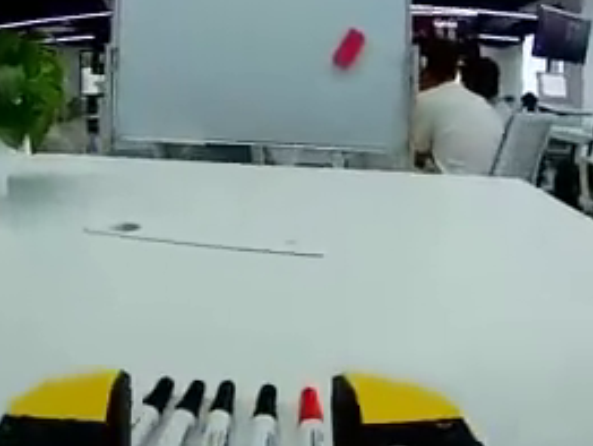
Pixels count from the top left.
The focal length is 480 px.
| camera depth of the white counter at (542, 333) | 0.349 m |
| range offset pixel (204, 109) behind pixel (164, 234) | 0.788 m |
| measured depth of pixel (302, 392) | 0.266 m |
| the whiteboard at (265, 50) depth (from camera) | 1.303 m |
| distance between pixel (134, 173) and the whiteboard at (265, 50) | 0.563 m |
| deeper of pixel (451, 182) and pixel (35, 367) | pixel (451, 182) |
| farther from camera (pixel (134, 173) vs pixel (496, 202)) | pixel (134, 173) |
